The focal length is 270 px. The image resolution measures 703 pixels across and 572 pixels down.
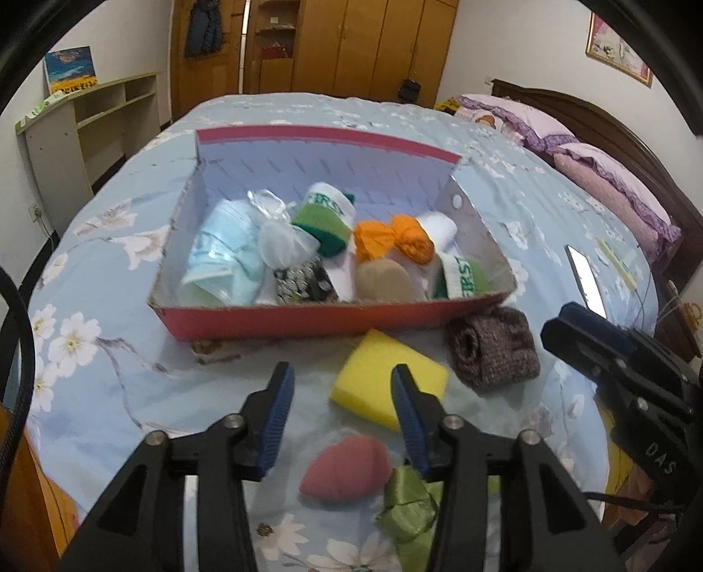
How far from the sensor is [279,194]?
0.271 meters

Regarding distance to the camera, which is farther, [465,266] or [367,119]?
[367,119]

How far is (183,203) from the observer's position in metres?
0.187

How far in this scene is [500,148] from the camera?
0.826 meters

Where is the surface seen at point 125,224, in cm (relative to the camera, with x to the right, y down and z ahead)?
(-24.2, -8.7, 22.4)

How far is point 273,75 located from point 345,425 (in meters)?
3.092

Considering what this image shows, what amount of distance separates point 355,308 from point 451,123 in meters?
1.323

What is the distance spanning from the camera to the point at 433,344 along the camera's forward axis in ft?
0.676

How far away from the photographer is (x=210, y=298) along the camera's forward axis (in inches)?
6.55

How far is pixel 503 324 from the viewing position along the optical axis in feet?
0.629

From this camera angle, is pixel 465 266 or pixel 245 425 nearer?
pixel 245 425

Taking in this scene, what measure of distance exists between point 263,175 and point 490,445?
27.9 centimetres

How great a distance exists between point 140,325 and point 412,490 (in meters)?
0.225

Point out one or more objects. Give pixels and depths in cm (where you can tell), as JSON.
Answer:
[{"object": "red cardboard box", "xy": [308, 315], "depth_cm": 16.2}, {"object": "pink puff", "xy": [347, 469], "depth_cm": 12.3}, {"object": "yellow sponge", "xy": [384, 381]}, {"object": "green ribbon", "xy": [409, 506], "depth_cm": 12.3}]

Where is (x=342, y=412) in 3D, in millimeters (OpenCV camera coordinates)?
(1, 72, 164)

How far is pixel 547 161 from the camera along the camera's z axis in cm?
84.0

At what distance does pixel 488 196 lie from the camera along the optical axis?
1.381 feet

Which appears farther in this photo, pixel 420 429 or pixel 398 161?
pixel 398 161
